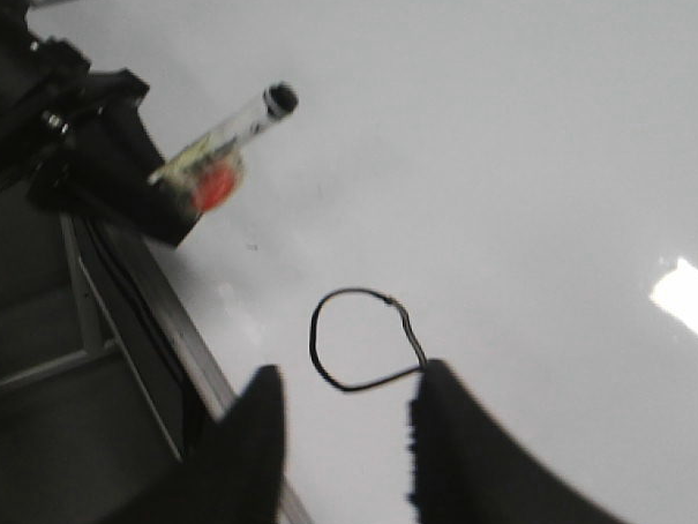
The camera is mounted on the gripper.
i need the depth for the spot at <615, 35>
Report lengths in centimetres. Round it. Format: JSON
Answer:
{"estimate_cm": 36}
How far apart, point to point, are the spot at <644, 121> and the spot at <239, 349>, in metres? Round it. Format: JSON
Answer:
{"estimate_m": 0.29}
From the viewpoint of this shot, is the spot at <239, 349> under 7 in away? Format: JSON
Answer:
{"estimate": false}
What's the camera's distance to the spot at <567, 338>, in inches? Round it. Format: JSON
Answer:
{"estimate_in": 12}
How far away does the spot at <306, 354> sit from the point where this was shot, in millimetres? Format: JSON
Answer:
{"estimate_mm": 361}
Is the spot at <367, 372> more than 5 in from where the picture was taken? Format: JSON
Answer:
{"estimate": true}
